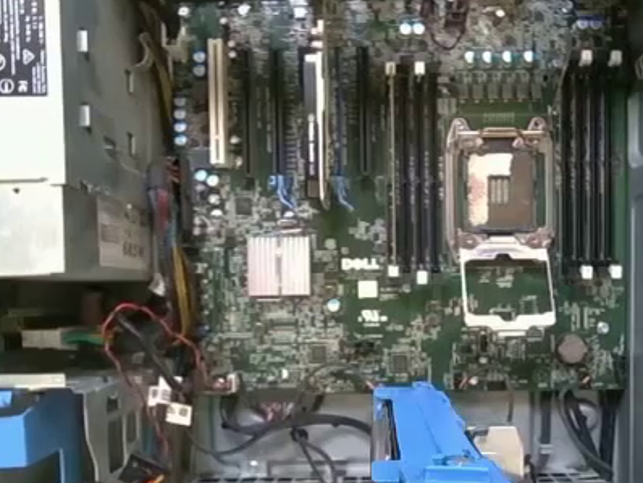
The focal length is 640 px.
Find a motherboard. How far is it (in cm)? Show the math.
Position in the image: (401, 147)
Edges: (183, 183), (624, 174)
Apparent span = √((624 − 183)² + (183 − 174)²) = 441 px
True span ≈ 32.0 cm
Distance from the camera = focal length × true span / apparent span = 640 × 32.0 / 441 = 46.4 cm
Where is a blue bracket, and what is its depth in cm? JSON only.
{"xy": [28, 428], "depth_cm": 33.4}
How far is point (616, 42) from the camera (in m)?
0.458
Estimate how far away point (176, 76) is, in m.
0.456
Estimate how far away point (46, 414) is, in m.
0.351
